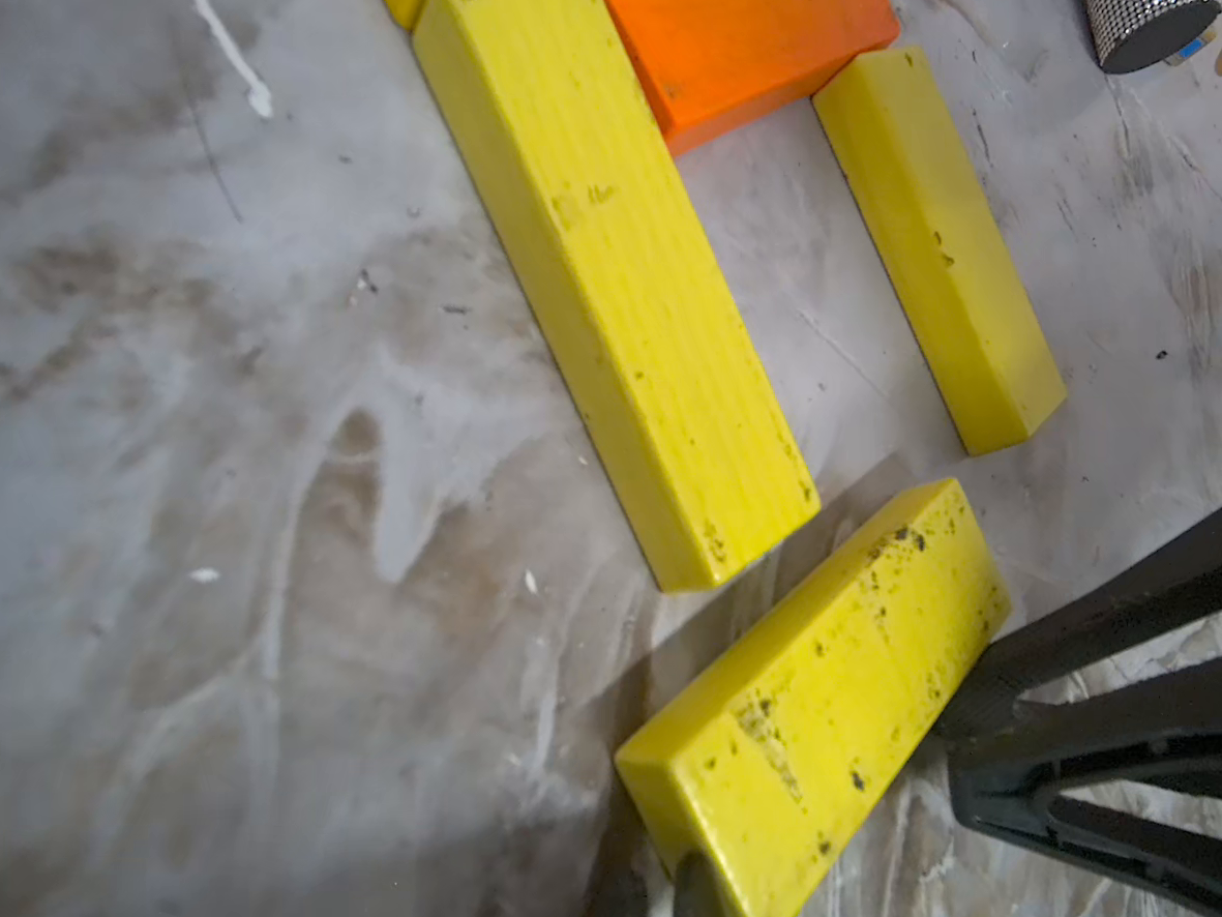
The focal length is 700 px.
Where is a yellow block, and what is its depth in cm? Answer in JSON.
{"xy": [885, 112], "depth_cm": 15.2}
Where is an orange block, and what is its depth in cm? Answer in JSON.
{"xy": [746, 12], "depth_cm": 13.0}
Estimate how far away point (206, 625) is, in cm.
7.7
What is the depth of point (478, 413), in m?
0.100
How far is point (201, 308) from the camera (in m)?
0.082
